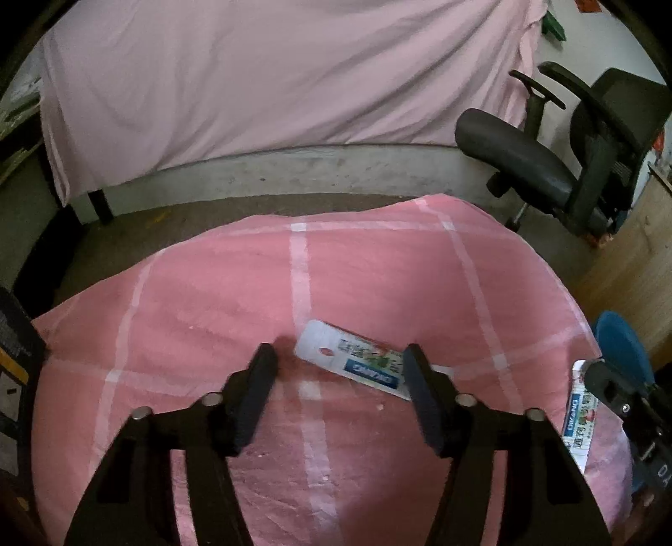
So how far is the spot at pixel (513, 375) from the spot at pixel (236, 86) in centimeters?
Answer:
~91.0 cm
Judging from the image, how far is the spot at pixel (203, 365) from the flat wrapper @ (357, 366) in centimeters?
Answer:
The distance is about 6.7 cm.
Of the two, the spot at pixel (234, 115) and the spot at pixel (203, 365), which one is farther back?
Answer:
The spot at pixel (234, 115) is further away.
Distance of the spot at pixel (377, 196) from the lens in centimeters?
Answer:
The spot at pixel (377, 196) sits about 106.2 cm away.
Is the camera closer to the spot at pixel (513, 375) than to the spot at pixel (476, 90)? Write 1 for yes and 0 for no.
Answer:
1
